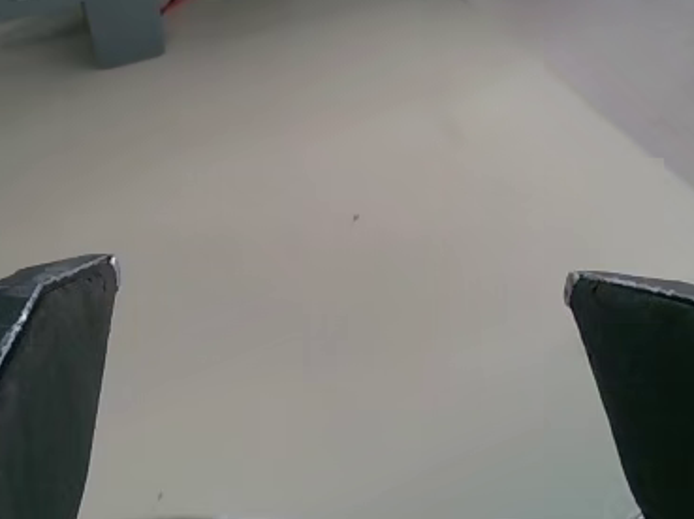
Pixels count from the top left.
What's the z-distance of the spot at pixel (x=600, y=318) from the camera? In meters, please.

0.098 m.

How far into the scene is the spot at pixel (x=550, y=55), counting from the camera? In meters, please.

0.452 m.

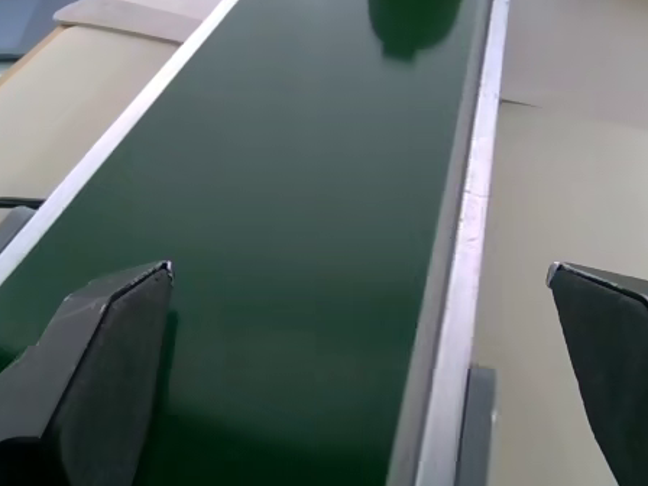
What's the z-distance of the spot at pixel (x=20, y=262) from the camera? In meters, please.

0.117 m.

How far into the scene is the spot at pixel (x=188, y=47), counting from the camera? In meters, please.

0.175 m.

